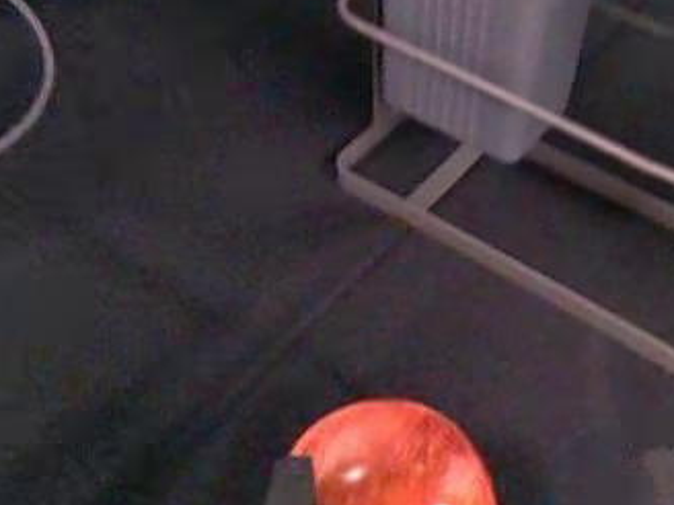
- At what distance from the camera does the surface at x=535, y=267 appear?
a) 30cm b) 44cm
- a)
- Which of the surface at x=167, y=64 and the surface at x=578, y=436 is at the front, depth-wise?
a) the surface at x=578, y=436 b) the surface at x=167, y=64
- a)
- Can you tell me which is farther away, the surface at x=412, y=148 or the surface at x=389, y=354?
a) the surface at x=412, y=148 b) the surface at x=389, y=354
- a)
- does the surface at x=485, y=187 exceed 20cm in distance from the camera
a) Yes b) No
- a)
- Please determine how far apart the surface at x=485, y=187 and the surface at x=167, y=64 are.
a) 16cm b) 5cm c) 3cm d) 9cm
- a)
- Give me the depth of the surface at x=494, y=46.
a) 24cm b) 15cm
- a)
